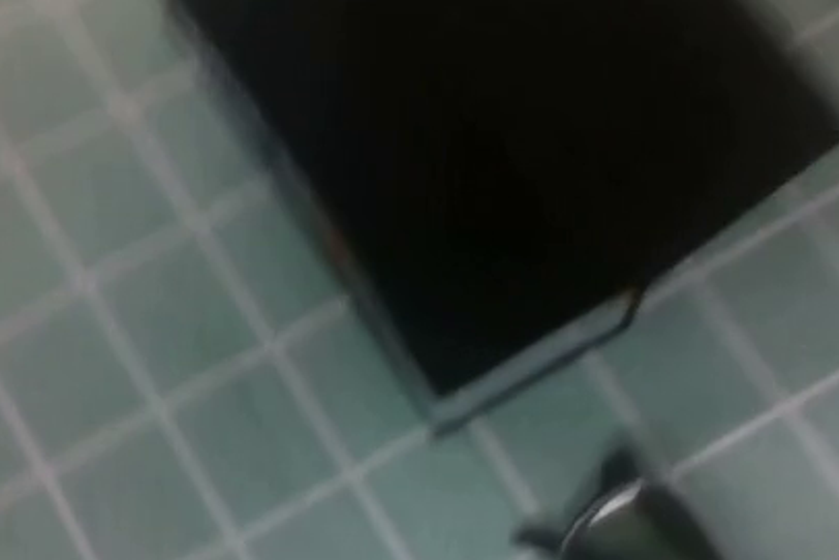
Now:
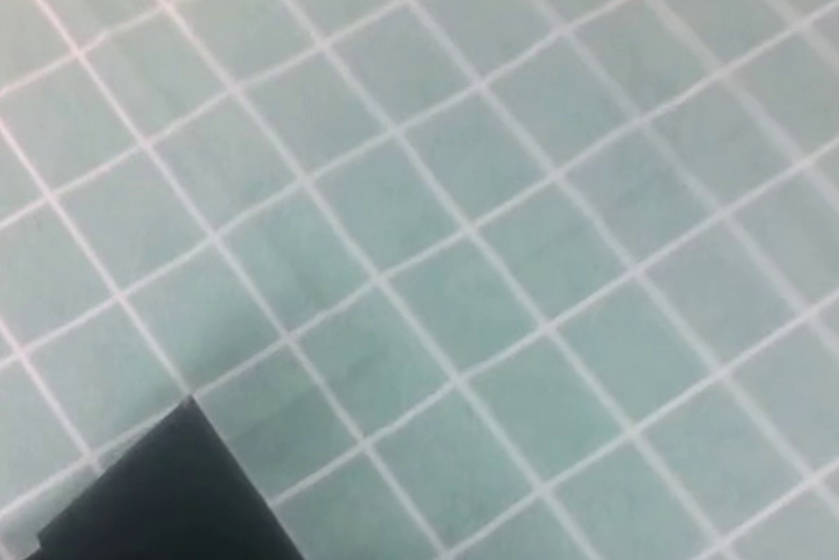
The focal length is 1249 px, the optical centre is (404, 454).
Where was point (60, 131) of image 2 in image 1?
out of view
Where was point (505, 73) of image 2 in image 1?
out of view
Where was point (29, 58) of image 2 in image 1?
out of view
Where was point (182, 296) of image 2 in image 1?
out of view
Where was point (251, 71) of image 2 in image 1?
out of view
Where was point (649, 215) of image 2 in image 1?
out of view
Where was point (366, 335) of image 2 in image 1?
out of view
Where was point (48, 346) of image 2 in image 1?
out of view
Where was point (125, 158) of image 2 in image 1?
out of view
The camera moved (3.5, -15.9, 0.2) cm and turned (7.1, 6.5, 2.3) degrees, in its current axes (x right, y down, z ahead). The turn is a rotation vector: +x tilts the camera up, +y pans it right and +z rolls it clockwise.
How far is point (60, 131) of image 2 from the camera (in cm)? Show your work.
In image 1: out of view, so can't triangulate
Depth ~ 50.2 cm
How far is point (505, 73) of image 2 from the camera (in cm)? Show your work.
In image 1: out of view, so can't triangulate
Depth ~ 53.2 cm
